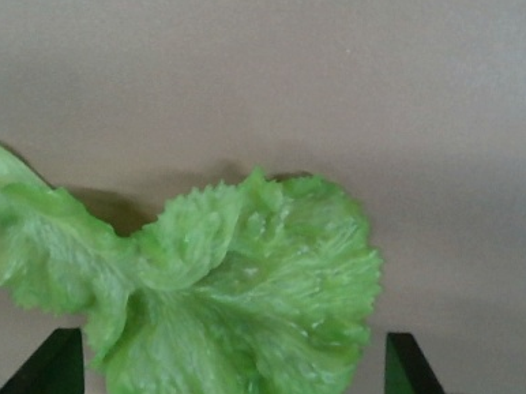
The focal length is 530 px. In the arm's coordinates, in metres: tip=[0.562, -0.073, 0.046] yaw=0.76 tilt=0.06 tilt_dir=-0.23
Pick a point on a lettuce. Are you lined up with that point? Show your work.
Lettuce: at (225, 312)
Going straight down, the gripper lands at: (240, 292)
Error right in the image: about -0.006 m
Error up in the image: about -0.011 m
Image right, in the arm's axes = (cos(yaw), sin(yaw)) = (cos(0.76), sin(0.76)) = (0.725, 0.689)
Image up, in the arm's axes = (-sin(yaw), cos(yaw)) = (-0.689, 0.725)
Move = error right * image right + error up * image up = -0.006 * (0.725, 0.689) + (-0.011) * (-0.689, 0.725) = (0.003, -0.012) m
Target = tip + move = (0.562, -0.073) + (0.003, -0.012) = (0.565, -0.085) m
Length of the move = sqrt(0.003^2 + (-0.012)^2) = 0.012 m
Lined up (within 0.02 m)? 0.012 < 0.02, so yes
